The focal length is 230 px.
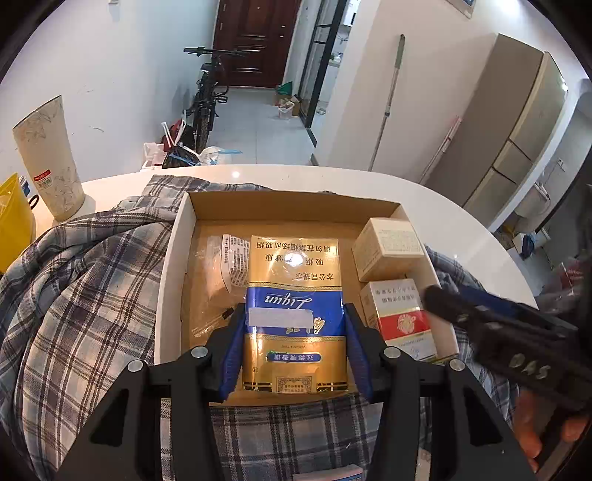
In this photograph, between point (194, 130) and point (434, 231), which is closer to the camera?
point (434, 231)

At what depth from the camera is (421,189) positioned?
40.5 centimetres

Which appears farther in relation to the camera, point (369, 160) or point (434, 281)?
point (369, 160)

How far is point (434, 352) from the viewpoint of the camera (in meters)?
0.16

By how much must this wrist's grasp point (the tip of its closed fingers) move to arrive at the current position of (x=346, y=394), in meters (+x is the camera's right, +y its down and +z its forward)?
(0.042, 0.083, 0.025)

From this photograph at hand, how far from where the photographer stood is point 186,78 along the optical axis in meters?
1.65

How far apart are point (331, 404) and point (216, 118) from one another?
8.562 feet

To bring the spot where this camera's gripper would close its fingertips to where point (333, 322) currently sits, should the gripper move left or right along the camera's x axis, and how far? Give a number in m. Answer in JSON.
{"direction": "right", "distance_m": 0.018}

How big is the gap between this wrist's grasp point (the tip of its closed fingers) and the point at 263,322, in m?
0.04

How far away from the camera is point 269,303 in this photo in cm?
10.3

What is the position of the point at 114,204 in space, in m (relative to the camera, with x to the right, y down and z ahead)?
(-0.241, -0.060, 0.228)

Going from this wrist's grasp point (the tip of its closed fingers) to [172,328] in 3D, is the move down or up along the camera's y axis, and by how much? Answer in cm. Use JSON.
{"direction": "down", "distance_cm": 2.3}

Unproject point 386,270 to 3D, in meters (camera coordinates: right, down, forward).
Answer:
(0.084, 0.019, 0.199)

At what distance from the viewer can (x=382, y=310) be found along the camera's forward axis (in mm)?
182

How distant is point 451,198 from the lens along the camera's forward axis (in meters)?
1.43

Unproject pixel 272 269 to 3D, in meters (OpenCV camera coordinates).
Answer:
(-0.011, 0.010, 0.112)

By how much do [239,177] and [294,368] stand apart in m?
0.27

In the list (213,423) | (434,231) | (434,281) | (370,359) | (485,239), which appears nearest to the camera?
(370,359)

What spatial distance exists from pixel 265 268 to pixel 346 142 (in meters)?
1.45

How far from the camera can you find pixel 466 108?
3.578 feet

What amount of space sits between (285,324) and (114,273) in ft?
0.61

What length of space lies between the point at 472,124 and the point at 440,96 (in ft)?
1.08

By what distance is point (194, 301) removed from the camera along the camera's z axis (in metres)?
0.18

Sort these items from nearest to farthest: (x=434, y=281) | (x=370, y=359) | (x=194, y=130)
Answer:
(x=370, y=359)
(x=434, y=281)
(x=194, y=130)

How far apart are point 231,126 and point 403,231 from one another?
228.9 cm

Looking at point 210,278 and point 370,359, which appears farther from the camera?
point 210,278

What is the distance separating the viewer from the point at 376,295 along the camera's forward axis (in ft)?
0.63
